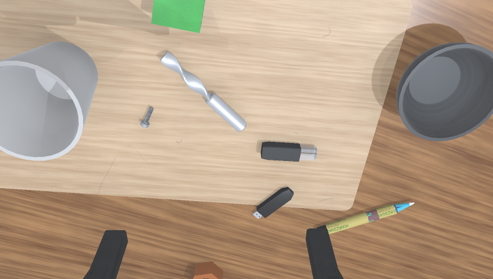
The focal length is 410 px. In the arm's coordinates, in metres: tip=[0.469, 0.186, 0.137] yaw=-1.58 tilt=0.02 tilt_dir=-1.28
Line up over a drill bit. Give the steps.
Drill bit: at (202, 90)
Going straight down, the gripper lands at: (222, 71)
Gap right in the picture ~ -0.017 m
Gap up in the picture ~ -0.013 m
Picture right, in the arm's axes = (cos(yaw), sin(yaw)) = (cos(-1.58), sin(-1.58)) = (-0.009, -1.000)
Picture up, in the arm's axes = (-sin(yaw), cos(yaw)) = (1.000, -0.009)
Move = gap right * picture right + gap up * picture up = -0.017 * (-0.009, -1.000) + (-0.013) * (1.000, -0.009) = (-0.013, 0.017) m
Target = tip + move = (0.469, 0.186) + (-0.013, 0.017) = (0.456, 0.203) m
Distance to move = sqrt((-0.013)**2 + 0.017**2) = 0.021 m
Lined up already (within 0.02 m)? 0.021 >= 0.02, so no
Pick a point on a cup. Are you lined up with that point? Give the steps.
Cup: at (43, 102)
Going straight down, the gripper lands at: (222, 71)
Gap right in the picture ~ -0.144 m
Gap up in the picture ~ -0.018 m
Picture right, in the arm's axes = (cos(yaw), sin(yaw)) = (cos(-1.58), sin(-1.58)) = (-0.009, -1.000)
Picture up, in the arm's axes = (-sin(yaw), cos(yaw)) = (1.000, -0.009)
Move = gap right * picture right + gap up * picture up = -0.144 * (-0.009, -1.000) + (-0.018) * (1.000, -0.009) = (-0.017, 0.144) m
Target = tip + move = (0.469, 0.186) + (-0.017, 0.144) = (0.452, 0.330) m
Distance to move = sqrt((-0.017)**2 + 0.144**2) = 0.145 m
Lined up (within 0.02 m)? 0.145 >= 0.02, so no
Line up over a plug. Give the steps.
Plug: at (287, 151)
Going straight down, the gripper lands at: (222, 71)
Gap right in the picture ~ 0.056 m
Gap up in the picture ~ -0.072 m
Picture right, in the arm's axes = (cos(yaw), sin(yaw)) = (cos(-1.58), sin(-1.58)) = (-0.009, -1.000)
Picture up, in the arm's axes = (-sin(yaw), cos(yaw)) = (1.000, -0.009)
Move = gap right * picture right + gap up * picture up = 0.056 * (-0.009, -1.000) + (-0.072) * (1.000, -0.009) = (-0.073, -0.055) m
Target = tip + move = (0.469, 0.186) + (-0.073, -0.055) = (0.396, 0.131) m
Distance to move = sqrt((-0.073)**2 + (-0.055)**2) = 0.091 m
Lined up already (within 0.02 m)? 0.091 >= 0.02, so no
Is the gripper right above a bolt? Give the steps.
Bolt: at (145, 121)
Going straight down, the gripper lands at: (222, 71)
Gap right in the picture ~ -0.068 m
Gap up in the picture ~ -0.044 m
Picture right, in the arm's axes = (cos(yaw), sin(yaw)) = (cos(-1.58), sin(-1.58)) = (-0.009, -1.000)
Picture up, in the arm's axes = (-sin(yaw), cos(yaw)) = (1.000, -0.009)
Move = gap right * picture right + gap up * picture up = -0.068 * (-0.009, -1.000) + (-0.044) * (1.000, -0.009) = (-0.043, 0.068) m
Target = tip + move = (0.469, 0.186) + (-0.043, 0.068) = (0.426, 0.254) m
Distance to move = sqrt((-0.043)**2 + 0.068**2) = 0.080 m
Lined up (within 0.02 m)? 0.080 >= 0.02, so no
